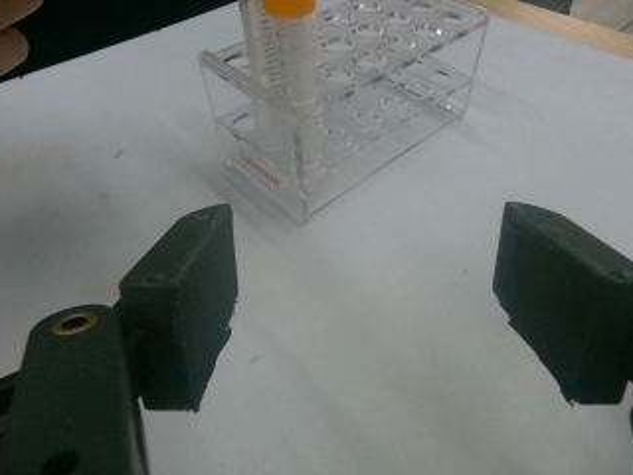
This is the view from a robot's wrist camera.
### How far do you reckon the point at x=596, y=373 is from the point at x=444, y=260? [centimetres]
Close to 15.3 centimetres.

### Compute the depth of the point at x=444, y=38 in camera coordinates. [centimetres]
About 24.0 centimetres.

### Compute the depth of the point at x=560, y=400 in camera coordinates. [centimetres]
17.5 centimetres, roughly.

